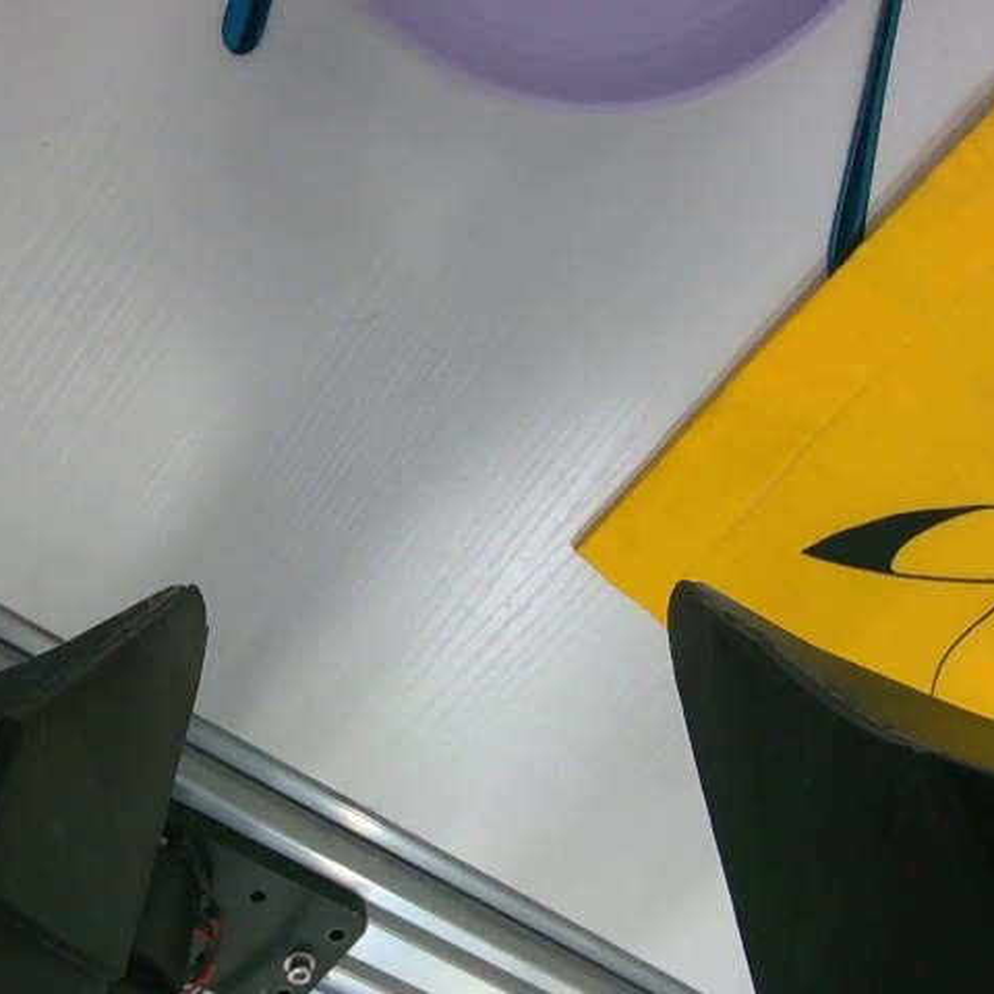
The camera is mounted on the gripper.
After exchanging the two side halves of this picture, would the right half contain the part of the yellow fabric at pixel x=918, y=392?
no
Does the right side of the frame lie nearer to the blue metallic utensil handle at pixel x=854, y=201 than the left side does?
yes
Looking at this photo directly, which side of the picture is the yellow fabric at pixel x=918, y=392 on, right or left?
right
